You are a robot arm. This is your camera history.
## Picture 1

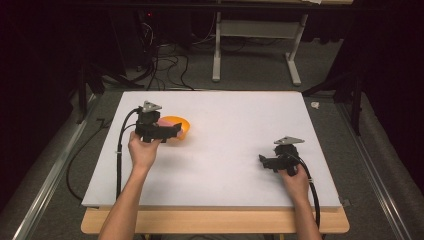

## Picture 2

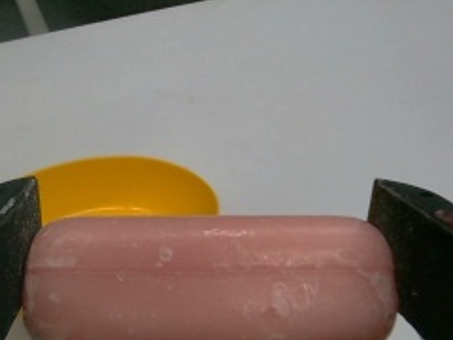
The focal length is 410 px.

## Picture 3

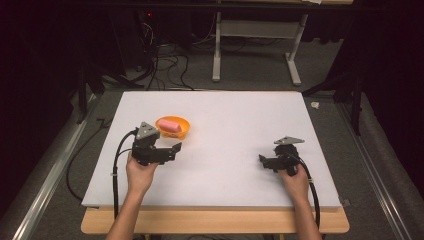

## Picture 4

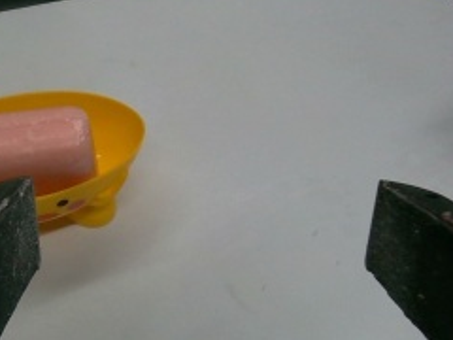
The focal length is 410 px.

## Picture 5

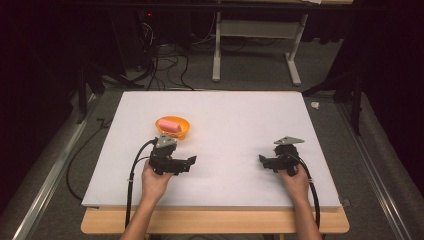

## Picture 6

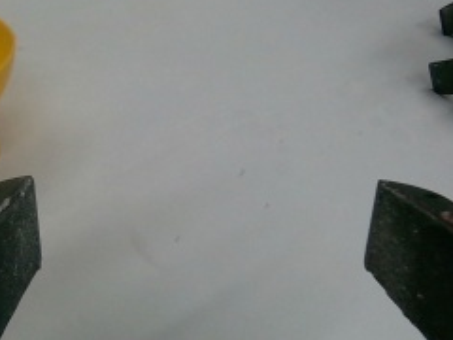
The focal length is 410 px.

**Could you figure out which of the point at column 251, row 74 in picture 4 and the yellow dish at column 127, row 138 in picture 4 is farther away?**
the point at column 251, row 74 in picture 4

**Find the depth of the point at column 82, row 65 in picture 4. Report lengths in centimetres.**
33.2 cm

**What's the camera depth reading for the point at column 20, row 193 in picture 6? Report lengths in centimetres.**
8.2 cm

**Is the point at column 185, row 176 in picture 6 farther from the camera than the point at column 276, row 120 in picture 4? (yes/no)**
no

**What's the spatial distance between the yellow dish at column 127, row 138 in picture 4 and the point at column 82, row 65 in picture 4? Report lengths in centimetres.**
14.2 cm

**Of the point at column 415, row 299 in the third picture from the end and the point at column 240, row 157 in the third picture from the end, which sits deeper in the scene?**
the point at column 240, row 157 in the third picture from the end

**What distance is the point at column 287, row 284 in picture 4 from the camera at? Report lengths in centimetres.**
24.1 cm

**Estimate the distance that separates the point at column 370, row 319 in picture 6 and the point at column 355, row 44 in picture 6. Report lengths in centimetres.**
20.8 cm

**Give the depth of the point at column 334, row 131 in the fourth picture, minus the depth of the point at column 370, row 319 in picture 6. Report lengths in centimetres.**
14.5 cm

